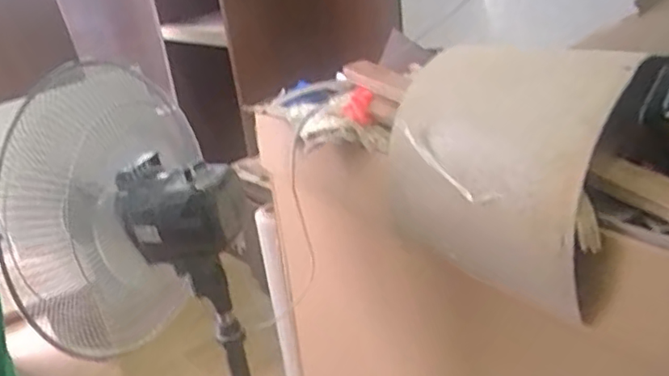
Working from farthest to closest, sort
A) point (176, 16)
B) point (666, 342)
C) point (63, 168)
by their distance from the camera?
1. point (176, 16)
2. point (63, 168)
3. point (666, 342)

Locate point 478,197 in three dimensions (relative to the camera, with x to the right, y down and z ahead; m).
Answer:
(0.160, 0.011, 0.661)

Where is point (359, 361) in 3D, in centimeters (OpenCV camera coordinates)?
(4.9, 34.6, 117.9)

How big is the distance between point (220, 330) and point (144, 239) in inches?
8.98

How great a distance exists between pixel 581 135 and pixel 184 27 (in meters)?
1.497

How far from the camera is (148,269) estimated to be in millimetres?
839

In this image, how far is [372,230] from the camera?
915 mm

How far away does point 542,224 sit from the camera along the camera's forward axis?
60.6 centimetres

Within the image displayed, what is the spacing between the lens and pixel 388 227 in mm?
865

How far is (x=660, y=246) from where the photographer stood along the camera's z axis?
0.547 m

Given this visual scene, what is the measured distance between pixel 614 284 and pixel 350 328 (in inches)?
25.48

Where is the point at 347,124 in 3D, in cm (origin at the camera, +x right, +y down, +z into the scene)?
(1.9, -8.9, 83.8)

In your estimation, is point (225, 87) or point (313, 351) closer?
point (313, 351)

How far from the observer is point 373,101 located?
2.859 ft

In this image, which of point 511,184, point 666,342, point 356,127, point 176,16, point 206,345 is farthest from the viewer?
point 176,16

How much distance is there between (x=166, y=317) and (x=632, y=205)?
2.046 ft

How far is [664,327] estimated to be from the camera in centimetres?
55.3

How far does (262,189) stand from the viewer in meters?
1.645

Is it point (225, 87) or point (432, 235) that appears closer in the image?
point (432, 235)

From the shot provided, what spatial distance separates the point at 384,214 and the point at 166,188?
0.307 metres

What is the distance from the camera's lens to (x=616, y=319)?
1.941 feet

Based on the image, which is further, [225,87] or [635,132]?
[225,87]

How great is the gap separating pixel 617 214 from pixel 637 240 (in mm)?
45
